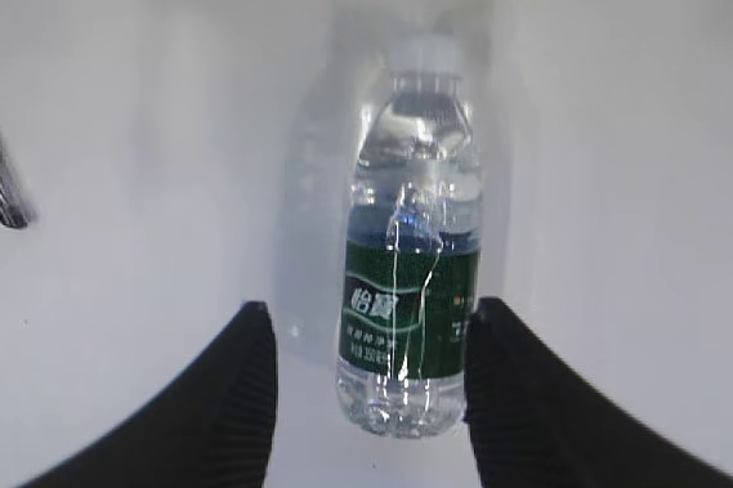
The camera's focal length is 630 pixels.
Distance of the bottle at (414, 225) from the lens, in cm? Around 26.1 centimetres
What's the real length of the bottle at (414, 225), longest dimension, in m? Around 0.171 metres
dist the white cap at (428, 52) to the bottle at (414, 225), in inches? Around 2.9 inches
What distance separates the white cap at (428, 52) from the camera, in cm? Around 26.7 centimetres
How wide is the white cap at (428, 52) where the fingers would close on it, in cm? Around 1.5 centimetres
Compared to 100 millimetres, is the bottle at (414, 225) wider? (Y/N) N
